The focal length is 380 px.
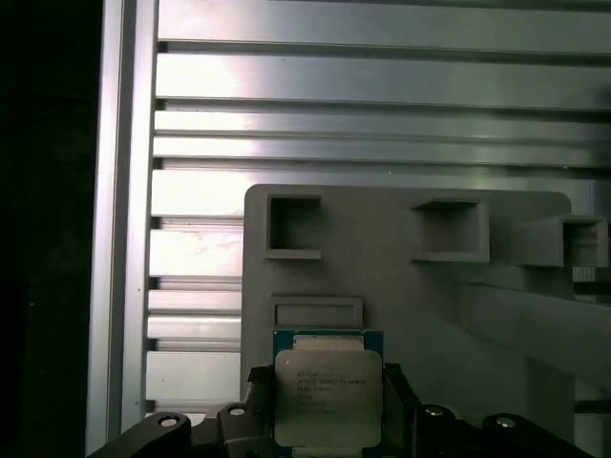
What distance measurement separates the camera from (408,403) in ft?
0.412

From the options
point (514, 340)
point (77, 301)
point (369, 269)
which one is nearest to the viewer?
point (514, 340)

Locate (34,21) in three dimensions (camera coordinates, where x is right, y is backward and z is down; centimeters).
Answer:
(-78.5, -109.6, -61.8)

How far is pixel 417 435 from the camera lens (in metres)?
0.109

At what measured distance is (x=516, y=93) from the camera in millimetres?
261

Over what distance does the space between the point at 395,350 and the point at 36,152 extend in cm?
121.5

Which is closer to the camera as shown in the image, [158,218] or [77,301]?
[158,218]

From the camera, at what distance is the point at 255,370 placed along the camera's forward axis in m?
0.154

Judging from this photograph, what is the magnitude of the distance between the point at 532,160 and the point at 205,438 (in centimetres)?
26.4

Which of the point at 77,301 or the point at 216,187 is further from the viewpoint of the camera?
the point at 77,301

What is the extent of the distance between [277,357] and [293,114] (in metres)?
0.168

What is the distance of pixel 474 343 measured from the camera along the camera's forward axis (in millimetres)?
246

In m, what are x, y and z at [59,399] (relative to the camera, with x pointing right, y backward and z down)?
(-0.694, -1.065, 0.473)

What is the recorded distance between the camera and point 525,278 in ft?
0.817

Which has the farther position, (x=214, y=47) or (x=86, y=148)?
(x=86, y=148)

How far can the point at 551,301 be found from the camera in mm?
161

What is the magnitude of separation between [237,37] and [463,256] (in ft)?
0.669

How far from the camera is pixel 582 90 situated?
26.2 cm

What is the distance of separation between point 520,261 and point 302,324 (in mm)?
146

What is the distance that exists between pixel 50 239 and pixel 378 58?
1.138 meters

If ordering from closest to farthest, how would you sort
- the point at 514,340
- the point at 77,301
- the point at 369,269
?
the point at 514,340 < the point at 369,269 < the point at 77,301

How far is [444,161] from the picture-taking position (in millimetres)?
258

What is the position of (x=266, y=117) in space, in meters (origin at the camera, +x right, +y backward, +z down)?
(-0.025, -0.256, -0.078)
